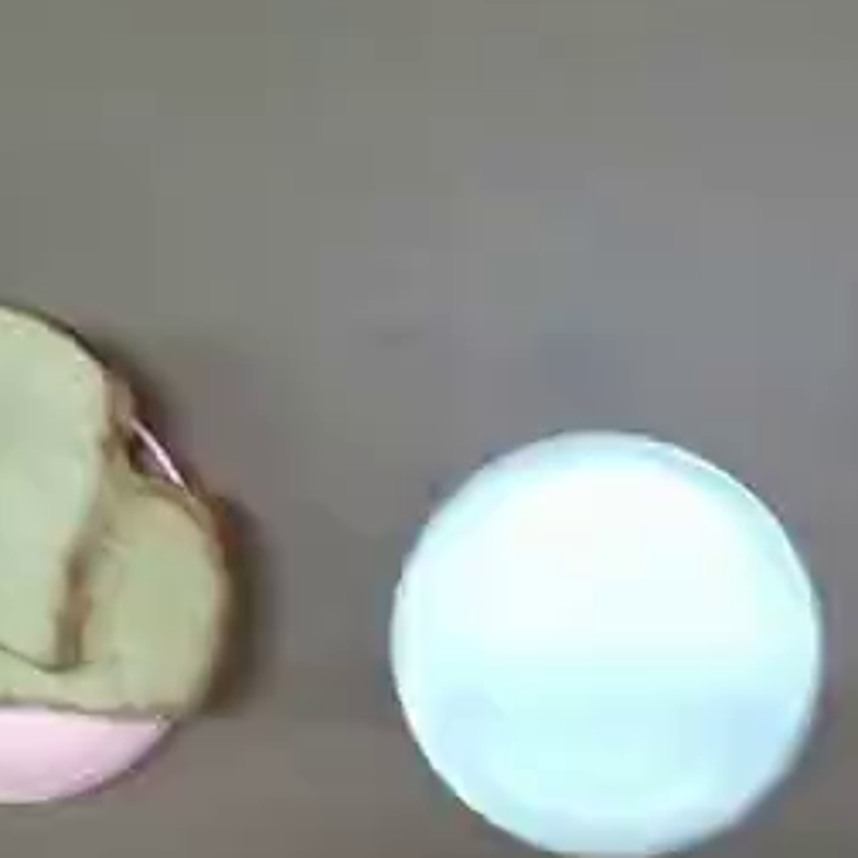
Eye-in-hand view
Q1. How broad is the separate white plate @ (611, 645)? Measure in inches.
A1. Roughly 7.3 in

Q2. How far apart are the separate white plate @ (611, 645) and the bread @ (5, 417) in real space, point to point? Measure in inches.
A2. Roughly 10.8 in

